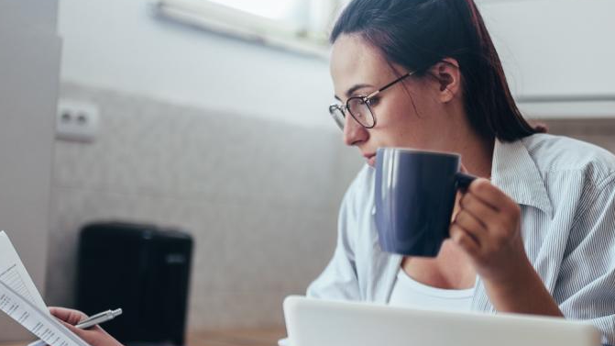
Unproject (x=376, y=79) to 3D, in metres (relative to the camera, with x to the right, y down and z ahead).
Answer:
(0.10, -0.13, 1.35)

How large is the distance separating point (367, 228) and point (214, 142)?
1.13 meters

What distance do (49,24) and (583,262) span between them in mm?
1149

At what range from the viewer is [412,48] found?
134cm

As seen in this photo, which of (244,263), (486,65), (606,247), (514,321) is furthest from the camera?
(244,263)

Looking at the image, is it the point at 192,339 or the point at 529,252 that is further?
the point at 192,339

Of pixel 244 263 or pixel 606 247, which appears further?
pixel 244 263

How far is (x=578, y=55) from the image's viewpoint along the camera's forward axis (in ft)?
7.32

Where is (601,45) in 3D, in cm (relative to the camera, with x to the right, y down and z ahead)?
(69, -30, 220)

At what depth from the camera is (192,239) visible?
7.25 ft

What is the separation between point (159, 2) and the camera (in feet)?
7.88

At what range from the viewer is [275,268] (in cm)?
275

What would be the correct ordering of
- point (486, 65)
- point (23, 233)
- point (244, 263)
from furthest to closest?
point (244, 263), point (23, 233), point (486, 65)

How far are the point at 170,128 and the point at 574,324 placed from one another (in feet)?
5.92

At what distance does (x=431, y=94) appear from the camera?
54.0 inches

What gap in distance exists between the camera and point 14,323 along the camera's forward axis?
1781 millimetres

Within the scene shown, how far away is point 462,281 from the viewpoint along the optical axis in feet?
4.47

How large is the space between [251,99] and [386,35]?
4.41 ft

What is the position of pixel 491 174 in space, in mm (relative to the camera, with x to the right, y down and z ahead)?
(265, 2, 1348)

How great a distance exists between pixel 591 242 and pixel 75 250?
1.40m

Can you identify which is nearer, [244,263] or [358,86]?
[358,86]

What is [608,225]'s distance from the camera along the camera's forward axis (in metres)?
1.18

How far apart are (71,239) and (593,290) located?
1425mm
